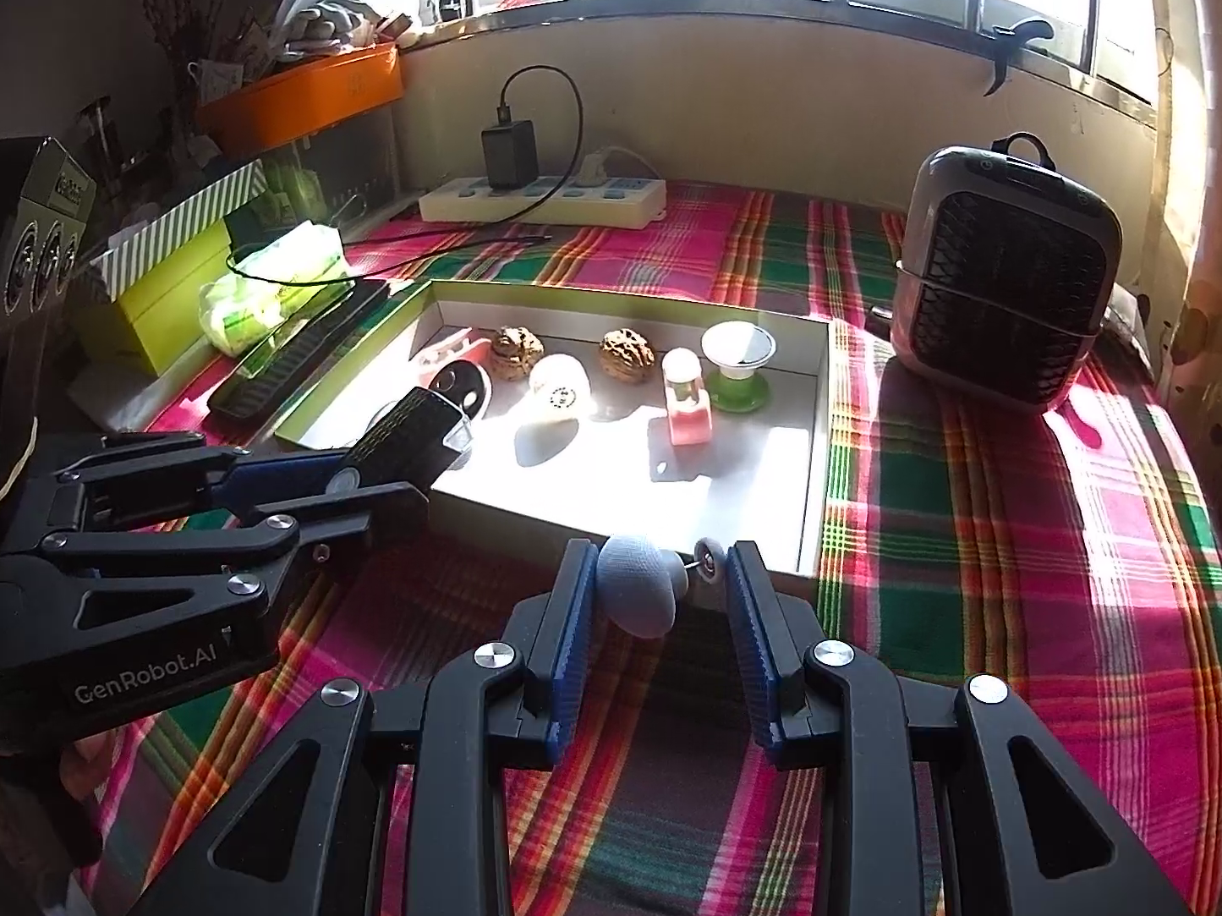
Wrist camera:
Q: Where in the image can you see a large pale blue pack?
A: not in view
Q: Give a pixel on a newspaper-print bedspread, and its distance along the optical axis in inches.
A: not found
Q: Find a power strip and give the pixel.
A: (586, 204)
